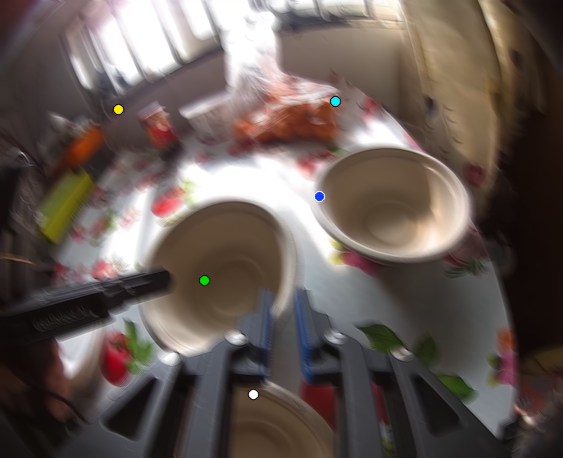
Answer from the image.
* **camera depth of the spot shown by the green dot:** 19.1 cm.
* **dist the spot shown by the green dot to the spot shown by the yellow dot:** 78.6 cm.
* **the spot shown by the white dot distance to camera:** 9.8 cm.
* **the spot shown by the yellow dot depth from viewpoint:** 50.4 cm.
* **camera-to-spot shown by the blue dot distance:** 16.3 cm.
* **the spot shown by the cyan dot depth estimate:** 29.7 cm.
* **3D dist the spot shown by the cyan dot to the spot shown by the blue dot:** 24.3 cm.
